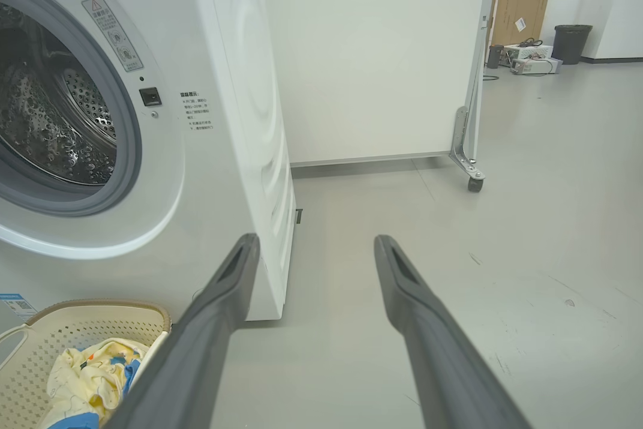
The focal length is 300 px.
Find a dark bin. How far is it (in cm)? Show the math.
Location: (565, 42)
Endpoints: (569, 64), (574, 25)
Size in the image = sqrt((574 - 569)^2 + (64 - 25)^2) = 39 px
Physical size ≈ 29.0 cm
Distance = focal length * physical size / size in the image = 300 * 29.0 / 39 = 223.1 cm
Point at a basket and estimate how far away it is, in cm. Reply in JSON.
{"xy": [71, 324], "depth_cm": 54.9}
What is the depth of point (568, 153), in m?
1.135
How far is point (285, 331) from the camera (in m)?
0.623
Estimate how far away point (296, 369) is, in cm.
55.2
